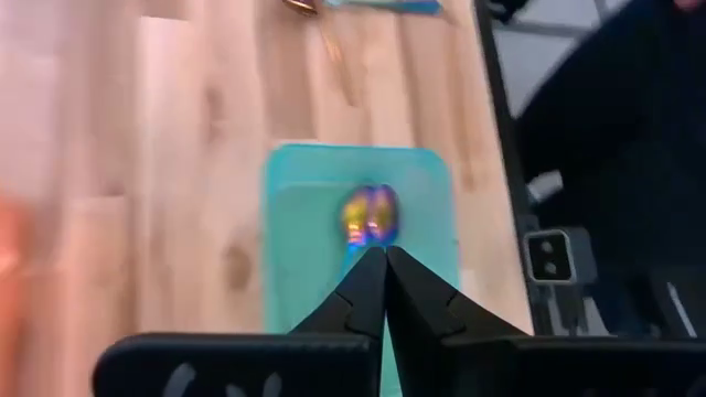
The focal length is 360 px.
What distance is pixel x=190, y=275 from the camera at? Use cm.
I'd estimate 25.0cm.
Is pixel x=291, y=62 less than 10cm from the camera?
No
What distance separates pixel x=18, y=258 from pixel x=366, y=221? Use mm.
approx 229mm
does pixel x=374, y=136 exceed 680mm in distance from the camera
No
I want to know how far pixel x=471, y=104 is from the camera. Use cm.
It's 34.9cm away.
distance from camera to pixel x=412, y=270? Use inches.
I'd say 3.4in.
